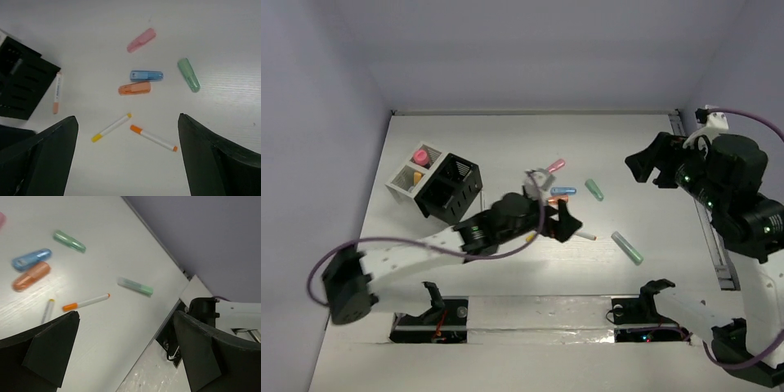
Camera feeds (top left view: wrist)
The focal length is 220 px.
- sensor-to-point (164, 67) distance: 549 millimetres
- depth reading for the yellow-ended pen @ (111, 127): 559 millimetres
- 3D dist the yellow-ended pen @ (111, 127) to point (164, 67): 201 millimetres
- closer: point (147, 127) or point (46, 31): point (147, 127)
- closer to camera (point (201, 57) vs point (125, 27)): point (201, 57)
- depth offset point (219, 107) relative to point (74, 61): -171 millimetres
